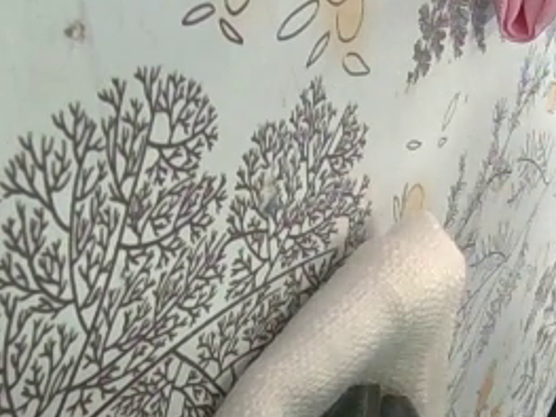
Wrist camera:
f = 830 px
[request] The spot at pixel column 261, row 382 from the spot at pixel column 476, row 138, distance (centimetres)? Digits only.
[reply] 9.5
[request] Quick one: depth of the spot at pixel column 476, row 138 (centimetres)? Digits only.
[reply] 18.8
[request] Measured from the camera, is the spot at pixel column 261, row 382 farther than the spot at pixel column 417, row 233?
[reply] No.
